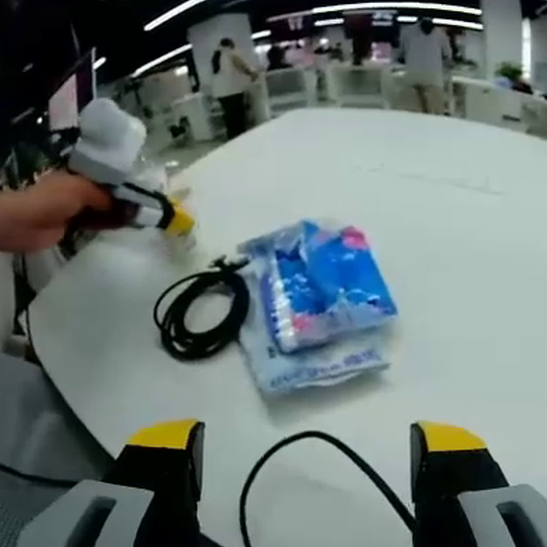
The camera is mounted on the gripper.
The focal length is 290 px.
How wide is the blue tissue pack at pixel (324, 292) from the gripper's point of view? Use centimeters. 12.0 centimeters
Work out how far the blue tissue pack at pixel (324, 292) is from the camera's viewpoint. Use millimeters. 249 millimeters
